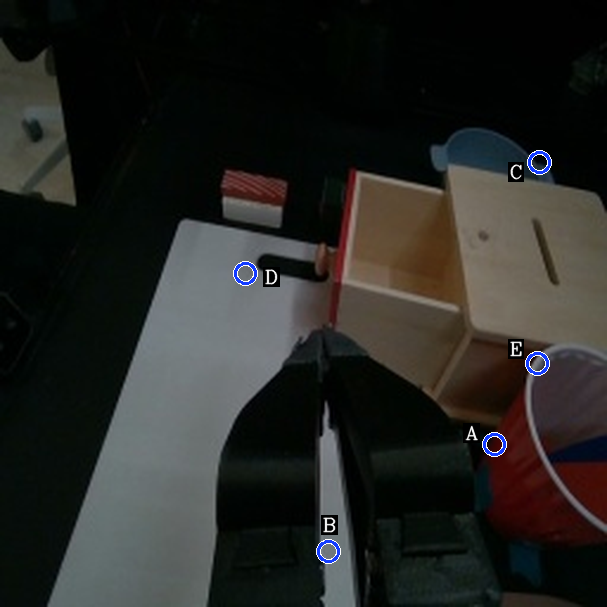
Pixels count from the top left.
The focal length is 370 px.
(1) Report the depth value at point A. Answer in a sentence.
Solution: The depth of point A is 11.5 in.
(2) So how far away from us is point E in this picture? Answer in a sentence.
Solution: The camera depth at point E is 9.8 in.
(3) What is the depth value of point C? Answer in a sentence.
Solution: Point C is at a depth of 21.5 in.
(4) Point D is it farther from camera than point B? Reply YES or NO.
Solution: YES
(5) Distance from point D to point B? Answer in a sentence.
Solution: The segment joining point B and point D has a length of 9.0 in.
